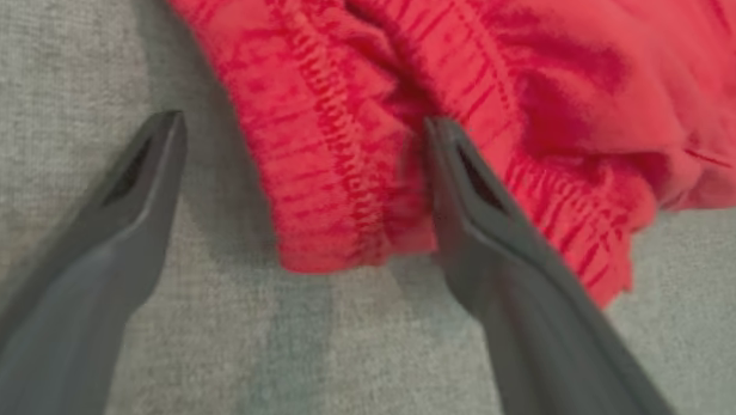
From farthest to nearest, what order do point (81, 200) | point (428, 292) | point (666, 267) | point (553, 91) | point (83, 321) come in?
point (666, 267), point (428, 292), point (553, 91), point (81, 200), point (83, 321)

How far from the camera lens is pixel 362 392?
0.118 meters

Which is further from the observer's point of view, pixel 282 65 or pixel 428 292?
pixel 428 292

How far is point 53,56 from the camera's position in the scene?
85 mm

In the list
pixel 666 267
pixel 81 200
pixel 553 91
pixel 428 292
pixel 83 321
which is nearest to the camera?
pixel 83 321

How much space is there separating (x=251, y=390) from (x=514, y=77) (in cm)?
7.3

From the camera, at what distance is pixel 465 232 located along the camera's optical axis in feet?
0.279

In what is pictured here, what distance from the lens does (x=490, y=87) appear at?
10.5 centimetres

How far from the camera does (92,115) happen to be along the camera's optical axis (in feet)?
0.291

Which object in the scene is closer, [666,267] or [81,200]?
[81,200]

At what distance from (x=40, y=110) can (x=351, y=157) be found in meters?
0.050

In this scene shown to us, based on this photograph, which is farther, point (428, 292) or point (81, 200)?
point (428, 292)

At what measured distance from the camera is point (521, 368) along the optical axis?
2.99 inches

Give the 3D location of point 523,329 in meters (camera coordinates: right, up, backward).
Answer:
(0.018, -0.014, -0.077)

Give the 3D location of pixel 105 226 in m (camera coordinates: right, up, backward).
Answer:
(-0.035, -0.003, -0.074)

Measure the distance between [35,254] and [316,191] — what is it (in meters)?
0.043

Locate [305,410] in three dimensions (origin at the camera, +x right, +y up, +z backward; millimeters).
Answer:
(-12, -36, -110)

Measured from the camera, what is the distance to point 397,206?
0.101 meters

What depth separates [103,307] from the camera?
70mm

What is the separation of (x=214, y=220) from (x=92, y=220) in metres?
0.028

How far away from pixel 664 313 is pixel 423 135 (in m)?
0.135

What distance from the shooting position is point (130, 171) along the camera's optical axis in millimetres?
84

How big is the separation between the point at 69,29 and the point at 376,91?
0.172 feet
